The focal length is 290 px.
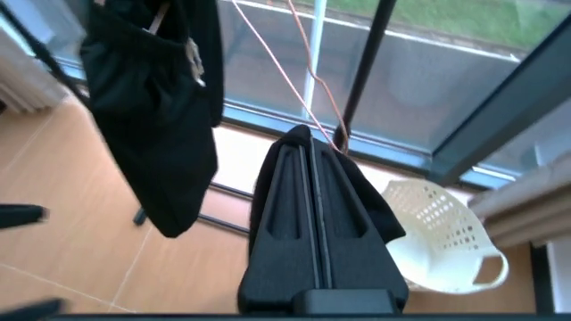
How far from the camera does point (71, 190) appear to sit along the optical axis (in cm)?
122.8

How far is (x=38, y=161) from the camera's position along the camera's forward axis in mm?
1278

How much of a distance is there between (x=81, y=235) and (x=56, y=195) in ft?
0.72

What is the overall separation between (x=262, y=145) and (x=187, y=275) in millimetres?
623

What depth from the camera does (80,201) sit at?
1.21 m

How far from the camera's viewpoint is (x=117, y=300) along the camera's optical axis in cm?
107.2

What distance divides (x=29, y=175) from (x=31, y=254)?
34.9 centimetres

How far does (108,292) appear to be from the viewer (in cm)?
108.2

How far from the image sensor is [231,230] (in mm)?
1156

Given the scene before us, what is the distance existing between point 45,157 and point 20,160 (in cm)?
10.7

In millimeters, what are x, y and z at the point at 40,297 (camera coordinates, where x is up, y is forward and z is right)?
(-527, 1098, -937)

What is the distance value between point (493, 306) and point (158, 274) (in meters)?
1.25

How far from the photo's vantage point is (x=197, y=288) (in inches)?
42.61

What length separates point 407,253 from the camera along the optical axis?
113.4 cm

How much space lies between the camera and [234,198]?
1.22 metres

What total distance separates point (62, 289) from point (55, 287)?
0.087 feet

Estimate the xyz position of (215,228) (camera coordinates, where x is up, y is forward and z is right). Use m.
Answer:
(-0.273, 1.159, -0.277)

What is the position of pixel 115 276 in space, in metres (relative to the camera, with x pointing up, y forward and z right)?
(-0.449, 1.105, -0.652)
